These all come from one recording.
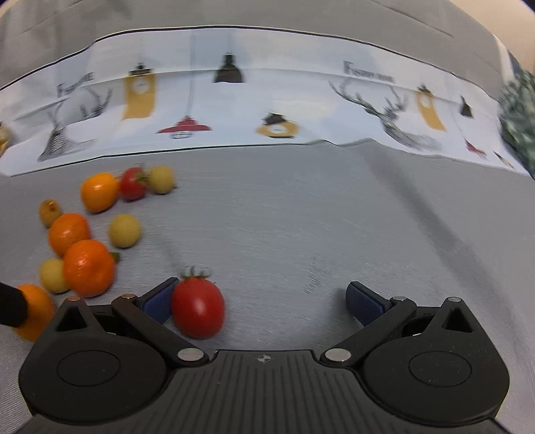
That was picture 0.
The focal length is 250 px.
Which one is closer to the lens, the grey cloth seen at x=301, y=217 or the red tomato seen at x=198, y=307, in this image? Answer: the red tomato
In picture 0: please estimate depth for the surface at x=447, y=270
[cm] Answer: 15.7 centimetres
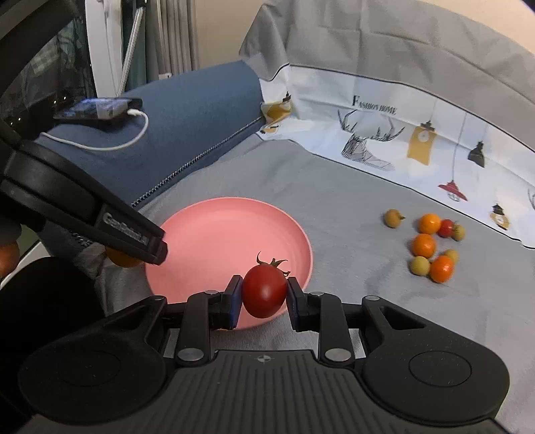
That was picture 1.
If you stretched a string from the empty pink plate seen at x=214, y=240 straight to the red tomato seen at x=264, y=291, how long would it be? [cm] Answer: 20.9 centimetres
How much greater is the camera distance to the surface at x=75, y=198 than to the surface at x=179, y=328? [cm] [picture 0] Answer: 10.5 centimetres
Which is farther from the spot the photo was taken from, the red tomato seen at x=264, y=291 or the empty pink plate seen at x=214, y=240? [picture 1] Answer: the empty pink plate
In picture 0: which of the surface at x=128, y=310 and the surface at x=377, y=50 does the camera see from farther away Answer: the surface at x=377, y=50
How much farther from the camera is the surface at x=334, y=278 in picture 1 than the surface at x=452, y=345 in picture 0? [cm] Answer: 24.5 centimetres
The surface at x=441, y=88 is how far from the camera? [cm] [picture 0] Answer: 44.5 centimetres
